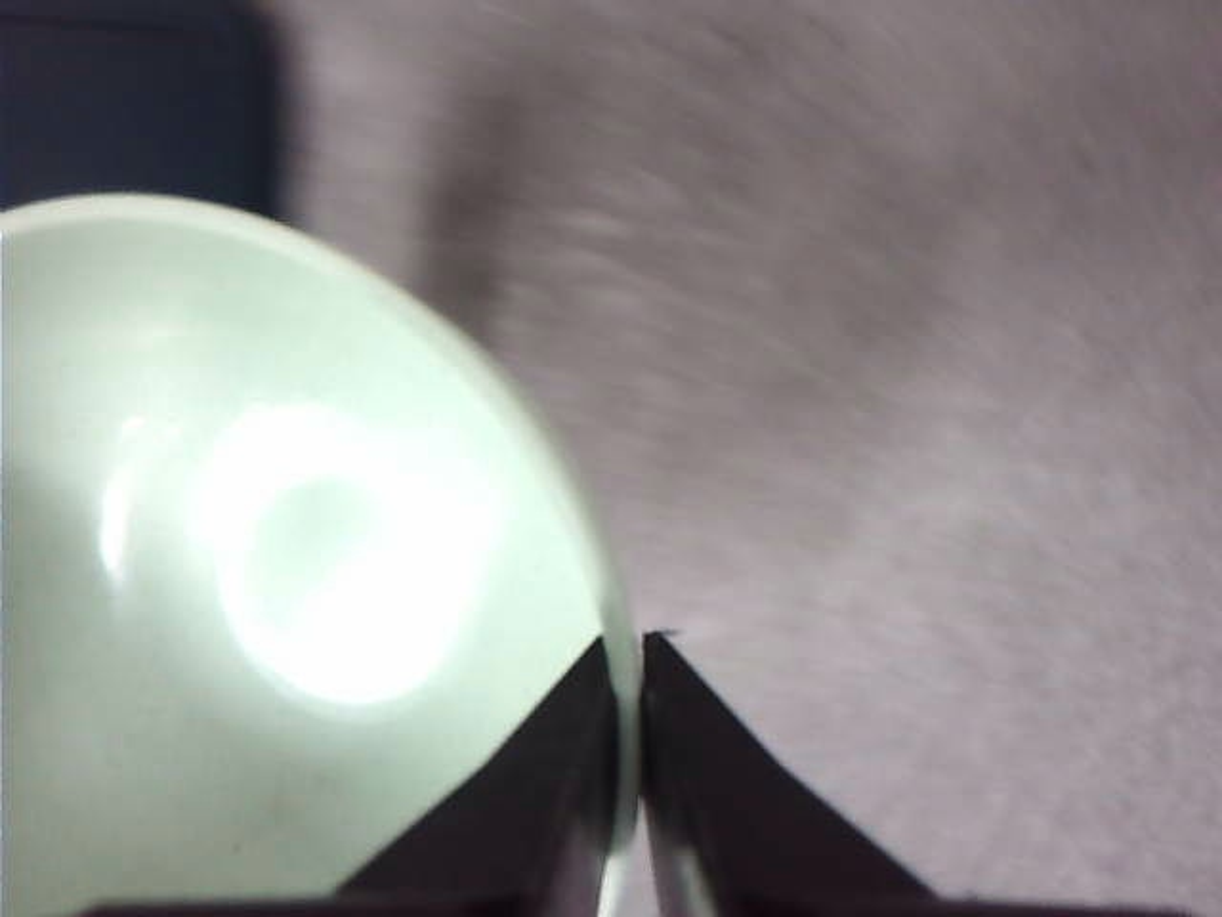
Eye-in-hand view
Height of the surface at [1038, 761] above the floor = 0 mm
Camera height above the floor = 225 mm
